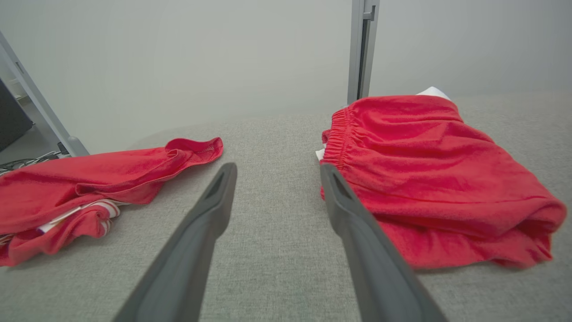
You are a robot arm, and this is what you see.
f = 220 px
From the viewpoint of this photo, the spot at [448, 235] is 14.6 centimeters away.
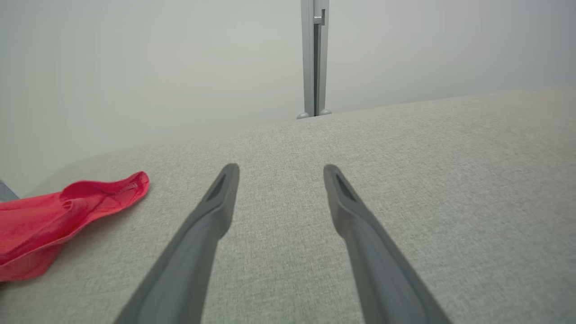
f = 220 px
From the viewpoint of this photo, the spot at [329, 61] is 58.4 centimeters away.
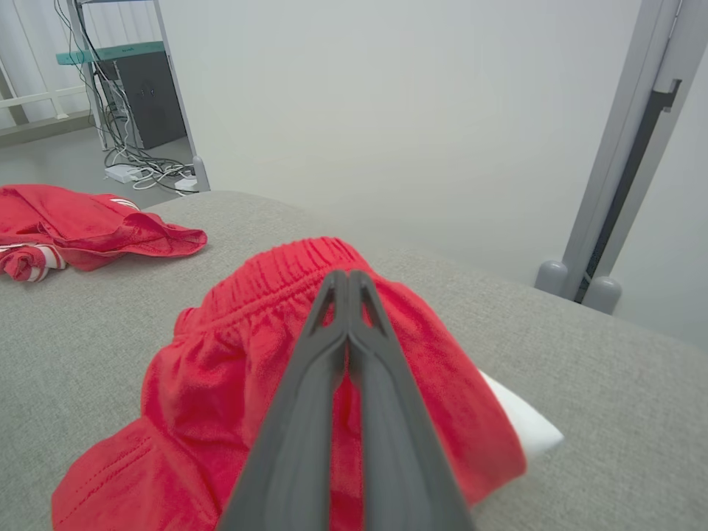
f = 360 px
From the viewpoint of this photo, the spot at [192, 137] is 103.2 centimeters away.
